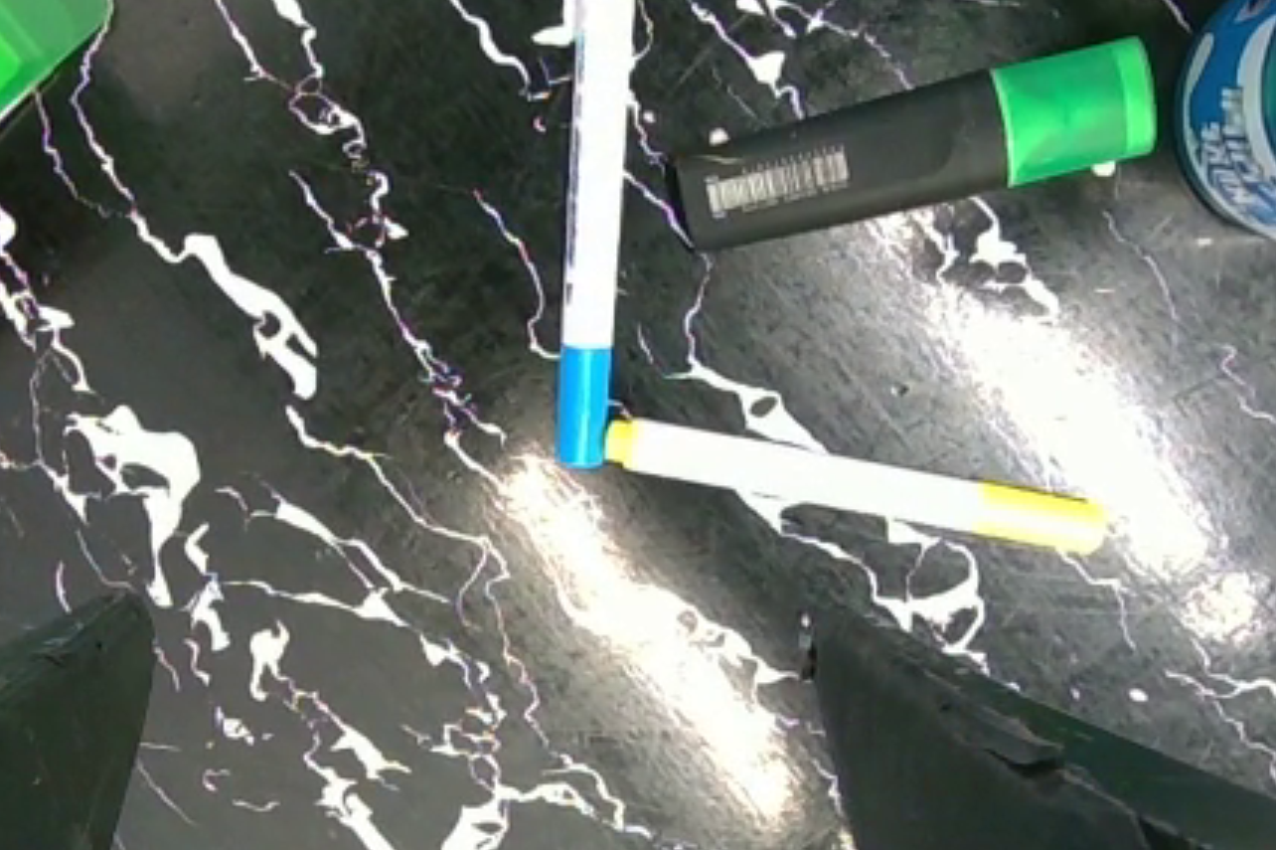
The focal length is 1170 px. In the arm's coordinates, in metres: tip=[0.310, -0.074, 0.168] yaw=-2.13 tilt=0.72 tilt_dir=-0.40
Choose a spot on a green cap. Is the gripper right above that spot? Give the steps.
Green cap: at (1080, 105)
Spot straight below the gripper: (572, 459)
Offset right in the image: about 0.112 m
Offset up in the image: about 0.085 m
Image right, in the arm's axes = (cos(yaw), sin(yaw)) = (cos(-2.13), sin(-2.13)) = (-0.531, -0.848)
Image up, in the arm's axes = (-sin(yaw), cos(yaw)) = (0.848, -0.531)
Move = offset right * image right + offset up * image up = 0.112 * (-0.531, -0.848) + 0.085 * (0.848, -0.531) = (0.013, -0.140) m
Goal = tip + move = (0.310, -0.074) + (0.013, -0.140) = (0.323, -0.214) m
Length of the move = sqrt(0.013^2 + (-0.140)^2) = 0.141 m
Lined up (within 0.02 m)? 0.141 >= 0.02, so no
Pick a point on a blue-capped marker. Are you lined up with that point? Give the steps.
Blue-capped marker: at (603, 7)
Spot straight below the gripper: (572, 459)
Offset right in the image: about 0.005 m
Offset up in the image: about 0.109 m
Image right, in the arm's axes = (cos(yaw), sin(yaw)) = (cos(-2.13), sin(-2.13)) = (-0.531, -0.848)
Image up, in the arm's axes = (-sin(yaw), cos(yaw)) = (0.848, -0.531)
Move = offset right * image right + offset up * image up = 0.005 * (-0.531, -0.848) + 0.109 * (0.848, -0.531) = (0.090, -0.062) m
Goal = tip + move = (0.310, -0.074) + (0.090, -0.062) = (0.400, -0.136) m
Length of the move = sqrt(0.090^2 + (-0.062)^2) = 0.109 m
Lined up (within 0.02 m)? 0.109 >= 0.02, so no
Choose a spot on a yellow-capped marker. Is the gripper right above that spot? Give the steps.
Yellow-capped marker: at (788, 475)
Spot straight below the gripper: (572, 459)
Offset right in the image: about 0.054 m
Offset up in the image: about -0.003 m
Image right, in the arm's axes = (cos(yaw), sin(yaw)) = (cos(-2.13), sin(-2.13)) = (-0.531, -0.848)
Image up, in the arm's axes = (-sin(yaw), cos(yaw)) = (0.848, -0.531)
Move = offset right * image right + offset up * image up = 0.054 * (-0.531, -0.848) + (-0.003) * (0.848, -0.531) = (-0.031, -0.044) m
Goal = tip + move = (0.310, -0.074) + (-0.031, -0.044) = (0.279, -0.118) m
Length of the move = sqrt((-0.031)^2 + (-0.044)^2) = 0.054 m
Lined up (within 0.02 m)? 0.054 >= 0.02, so no
